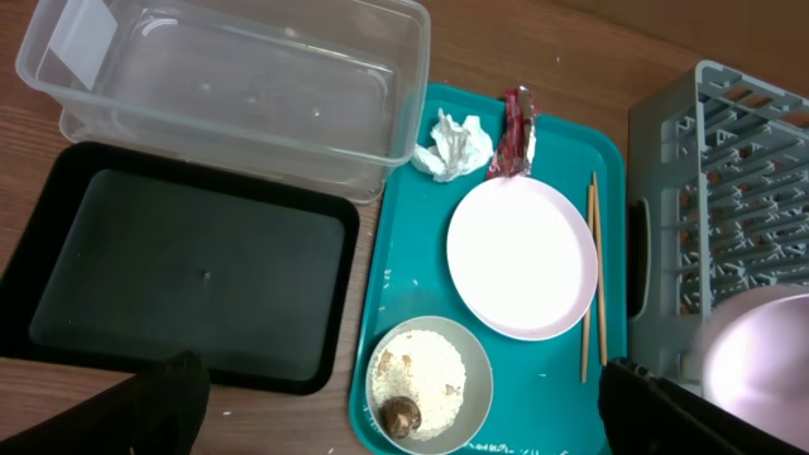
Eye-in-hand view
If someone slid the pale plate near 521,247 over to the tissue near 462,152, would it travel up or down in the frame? Up
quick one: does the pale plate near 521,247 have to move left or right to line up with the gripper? Left
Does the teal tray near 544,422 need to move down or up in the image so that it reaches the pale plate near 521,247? Up
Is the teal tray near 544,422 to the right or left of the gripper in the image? Right
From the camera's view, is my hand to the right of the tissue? No
